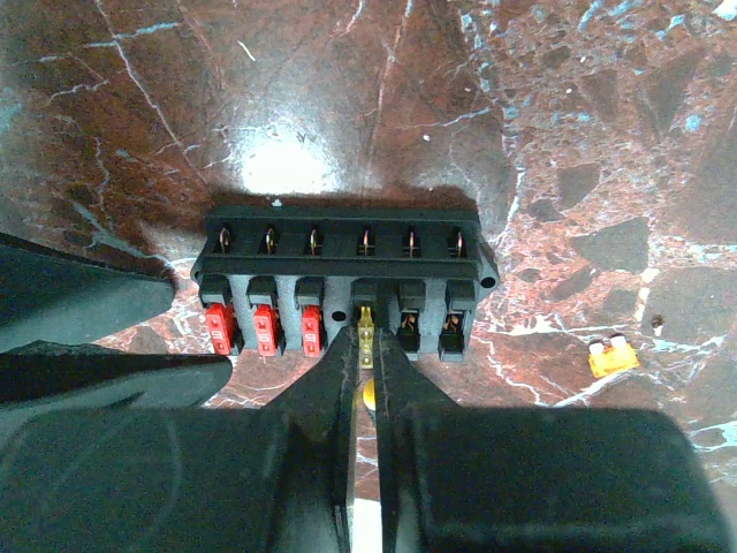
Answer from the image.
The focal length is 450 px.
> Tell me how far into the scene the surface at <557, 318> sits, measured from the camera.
18.4 cm
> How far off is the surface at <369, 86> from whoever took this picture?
12.9 cm
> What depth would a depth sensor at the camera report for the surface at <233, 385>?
21.9 cm
